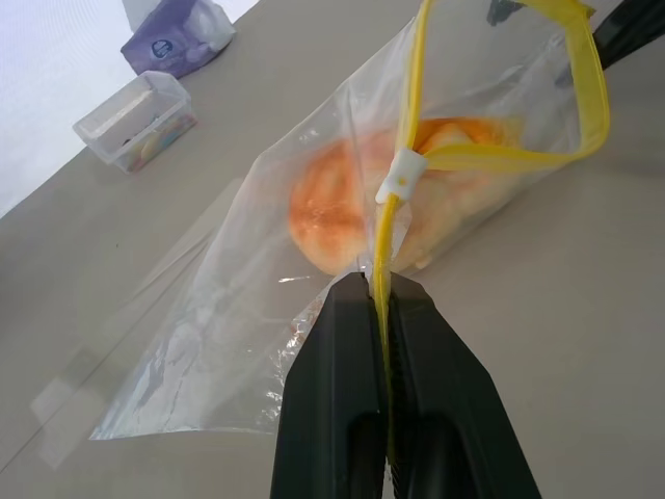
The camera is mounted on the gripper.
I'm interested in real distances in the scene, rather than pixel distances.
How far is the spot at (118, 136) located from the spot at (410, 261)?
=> 421 mm.
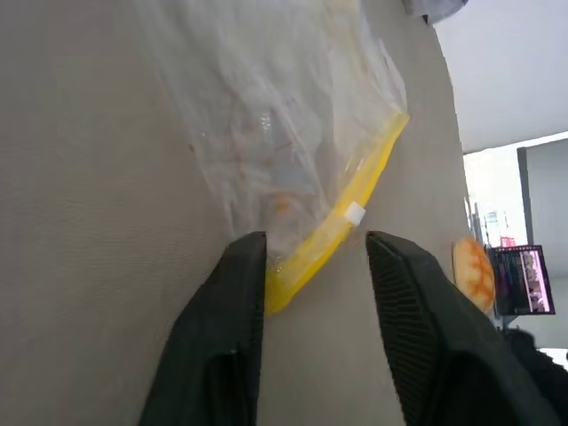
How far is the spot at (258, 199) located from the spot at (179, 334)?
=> 49 mm.
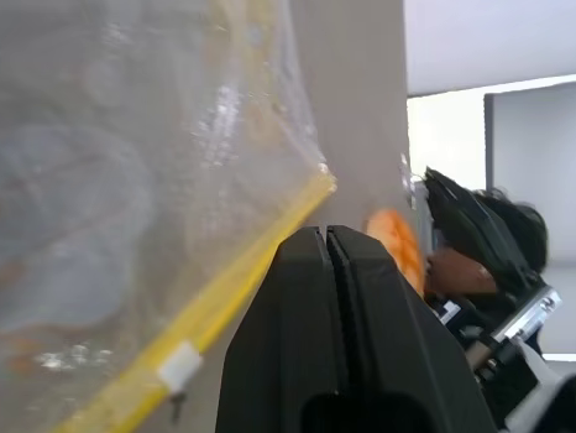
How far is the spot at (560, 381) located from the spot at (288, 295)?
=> 196 mm.
